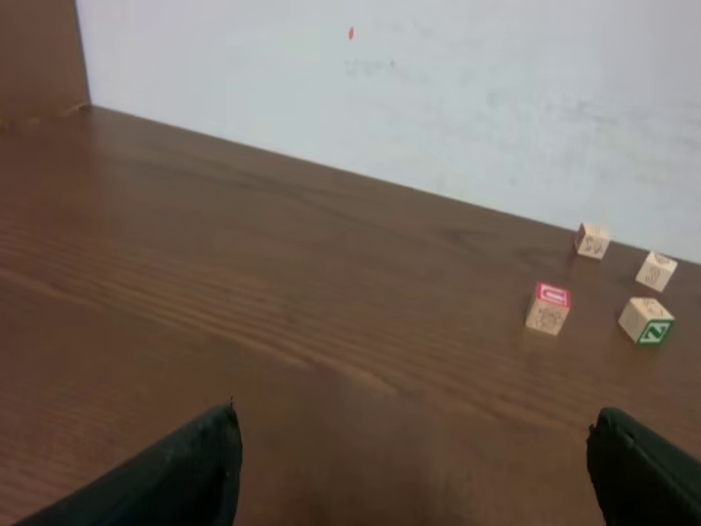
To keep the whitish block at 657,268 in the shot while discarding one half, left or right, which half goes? left
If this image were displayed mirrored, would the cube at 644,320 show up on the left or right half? left
